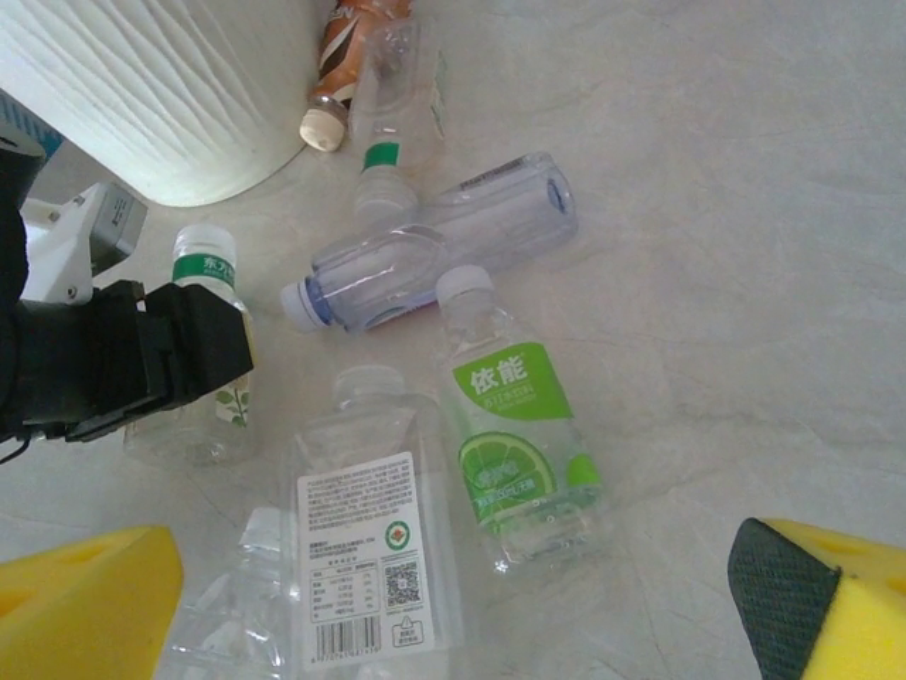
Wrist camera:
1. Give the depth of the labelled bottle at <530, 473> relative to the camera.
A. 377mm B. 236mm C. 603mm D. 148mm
B.
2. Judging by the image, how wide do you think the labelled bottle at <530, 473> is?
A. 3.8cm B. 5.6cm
B.
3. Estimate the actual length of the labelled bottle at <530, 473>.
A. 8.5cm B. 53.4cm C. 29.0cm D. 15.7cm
D.
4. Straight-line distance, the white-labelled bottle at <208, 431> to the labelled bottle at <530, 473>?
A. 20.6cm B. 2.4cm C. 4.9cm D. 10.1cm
A.
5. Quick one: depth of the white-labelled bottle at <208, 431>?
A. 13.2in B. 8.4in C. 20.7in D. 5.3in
A.
